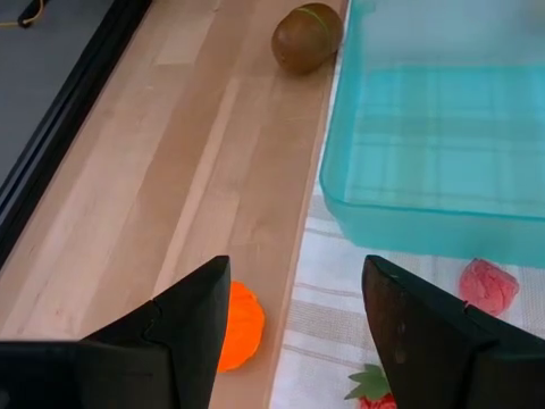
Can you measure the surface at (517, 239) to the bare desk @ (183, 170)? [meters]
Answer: ~0.237 m
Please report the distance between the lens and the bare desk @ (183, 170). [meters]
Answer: ~0.308 m
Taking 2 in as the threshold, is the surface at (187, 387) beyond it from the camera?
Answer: Yes
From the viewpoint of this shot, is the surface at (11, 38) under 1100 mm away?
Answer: No
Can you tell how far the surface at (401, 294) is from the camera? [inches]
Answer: ~3.2 in
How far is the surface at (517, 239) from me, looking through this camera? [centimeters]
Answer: ~18.0 cm
